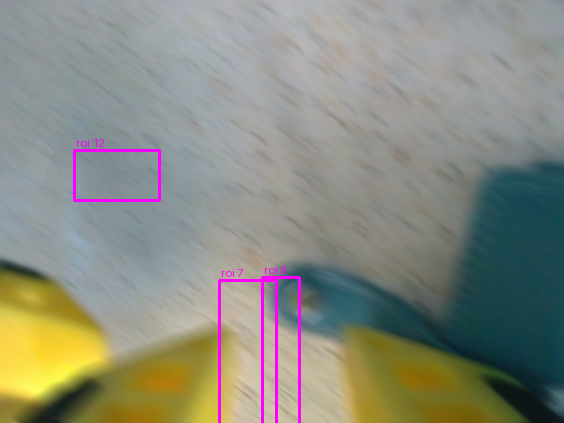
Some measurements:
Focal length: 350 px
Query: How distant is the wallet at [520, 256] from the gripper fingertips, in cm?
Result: The gap is 6.1cm.
